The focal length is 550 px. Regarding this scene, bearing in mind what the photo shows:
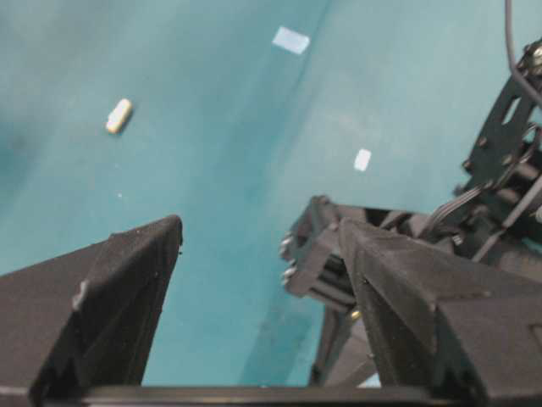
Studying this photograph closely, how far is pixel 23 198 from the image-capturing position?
360mm

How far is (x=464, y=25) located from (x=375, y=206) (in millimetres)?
217

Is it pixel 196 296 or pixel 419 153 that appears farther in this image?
pixel 419 153

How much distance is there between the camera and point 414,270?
9.9cm

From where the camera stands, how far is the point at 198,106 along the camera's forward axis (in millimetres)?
417

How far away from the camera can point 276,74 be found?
446mm

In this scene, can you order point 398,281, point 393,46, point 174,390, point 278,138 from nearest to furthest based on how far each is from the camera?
1. point 174,390
2. point 398,281
3. point 278,138
4. point 393,46

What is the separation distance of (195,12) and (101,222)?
187 mm

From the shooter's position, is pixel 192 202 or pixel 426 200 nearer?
pixel 192 202

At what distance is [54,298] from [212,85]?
36.1 cm

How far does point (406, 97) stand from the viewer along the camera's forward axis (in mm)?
479

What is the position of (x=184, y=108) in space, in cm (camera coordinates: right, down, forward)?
(-6.3, -7.7, 41.3)

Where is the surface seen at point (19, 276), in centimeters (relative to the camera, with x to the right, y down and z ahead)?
(-4.1, 1.1, 9.0)

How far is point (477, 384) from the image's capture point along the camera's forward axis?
0.069 meters

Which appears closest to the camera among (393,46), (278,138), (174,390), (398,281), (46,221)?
(174,390)

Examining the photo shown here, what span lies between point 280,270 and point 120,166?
0.136 m

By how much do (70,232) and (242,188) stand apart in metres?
0.124

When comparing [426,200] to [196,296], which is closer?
[196,296]

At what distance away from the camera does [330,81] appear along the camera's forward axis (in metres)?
0.460

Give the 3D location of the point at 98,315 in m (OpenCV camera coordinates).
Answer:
(-0.027, 0.017, 0.089)

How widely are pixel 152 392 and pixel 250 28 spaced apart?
417 mm

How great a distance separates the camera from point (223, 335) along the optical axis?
37.6 centimetres

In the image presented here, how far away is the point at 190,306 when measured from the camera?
37.4 cm
